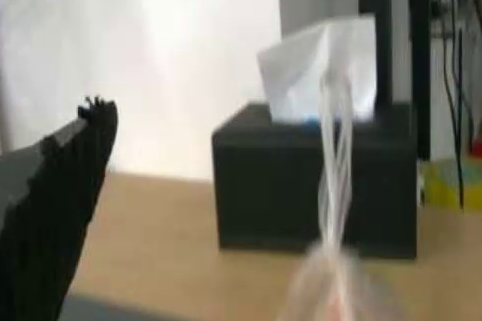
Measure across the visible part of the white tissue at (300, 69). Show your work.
Actual size: about 12.1 cm
Edge pixels: (260, 71), (375, 68)
Apparent size = sqrt((375 - 260)^2 + (71 - 68)^2) = 115 px
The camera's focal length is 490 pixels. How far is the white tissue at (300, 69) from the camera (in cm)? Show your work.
Depth = focal length * actual size / apparent size = 490 * 12.1 / 115 = 51.6 cm
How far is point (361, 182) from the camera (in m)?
0.453
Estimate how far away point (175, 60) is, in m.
0.691
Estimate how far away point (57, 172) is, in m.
0.101
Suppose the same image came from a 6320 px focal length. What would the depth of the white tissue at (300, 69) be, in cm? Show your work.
Depth = focal length * actual size / apparent size = 6320 * 12.1 / 115 = 665.0 cm
